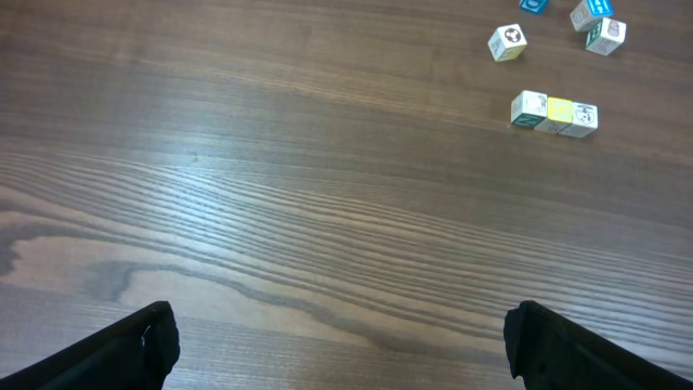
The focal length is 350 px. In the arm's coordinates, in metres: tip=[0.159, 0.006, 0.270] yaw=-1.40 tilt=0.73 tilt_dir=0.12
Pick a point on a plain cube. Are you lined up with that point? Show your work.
Plain cube: pixel (531, 103)
Going straight down, the gripper lands at: (333, 299)
Offset right in the image ≈ 0.227 m
Offset up in the image ≈ 0.222 m
Image right, in the arm's axes = (cos(yaw), sin(yaw)) = (cos(-1.40), sin(-1.40)) = (0.170, -0.985)
Image up, in the arm's axes = (-sin(yaw), cos(yaw)) = (0.985, 0.170)
Move = offset right * image right + offset up * image up = 0.227 * (0.170, -0.985) + 0.222 * (0.985, 0.170) = (0.257, -0.186) m
Goal = tip + move = (0.159, 0.006) + (0.257, -0.186) = (0.416, -0.180) m
Length of the move = sqrt(0.257^2 + (-0.186)^2) = 0.317 m
Lined up (within 0.02 m)? 0.317 >= 0.02, so no
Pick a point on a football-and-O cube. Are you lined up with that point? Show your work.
Football-and-O cube: pixel (586, 113)
Going straight down, the gripper lands at: (333, 299)
Offset right in the image ≈ 0.293 m
Offset up in the image ≈ 0.211 m
Image right, in the arm's axes = (cos(yaw), sin(yaw)) = (cos(-1.40), sin(-1.40)) = (0.170, -0.985)
Image up, in the arm's axes = (-sin(yaw), cos(yaw)) = (0.985, 0.170)
Move = offset right * image right + offset up * image up = 0.293 * (0.170, -0.985) + 0.211 * (0.985, 0.170) = (0.258, -0.253) m
Goal = tip + move = (0.159, 0.006) + (0.258, -0.253) = (0.417, -0.247) m
Length of the move = sqrt(0.258^2 + (-0.253)^2) = 0.361 m
Lined up (within 0.02 m)? 0.361 >= 0.02, so no
